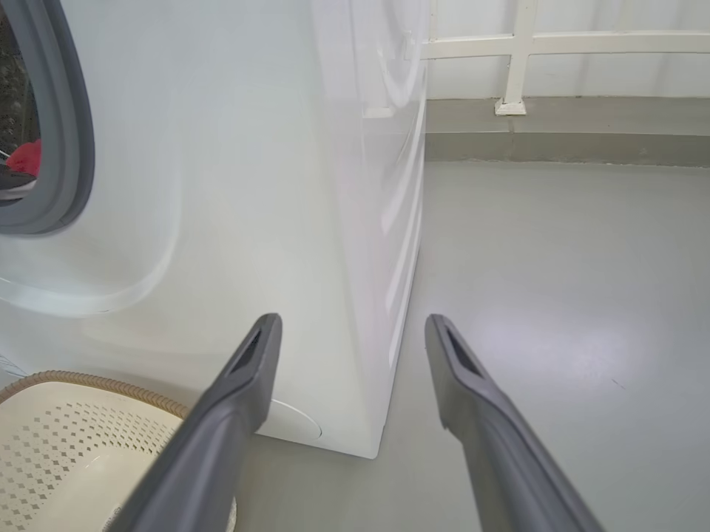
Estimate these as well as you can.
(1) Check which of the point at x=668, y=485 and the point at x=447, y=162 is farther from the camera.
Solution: The point at x=447, y=162 lies farther out.
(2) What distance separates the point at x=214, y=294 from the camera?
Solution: I'd estimate 0.236 m.
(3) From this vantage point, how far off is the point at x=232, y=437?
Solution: Its depth is about 0.067 m.
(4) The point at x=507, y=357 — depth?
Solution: Close to 0.491 m.
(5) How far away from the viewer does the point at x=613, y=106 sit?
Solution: Looks like 0.845 m.
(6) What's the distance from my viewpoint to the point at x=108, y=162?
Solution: About 0.203 m from the camera.
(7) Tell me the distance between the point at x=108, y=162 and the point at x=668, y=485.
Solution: 0.567 m or so.
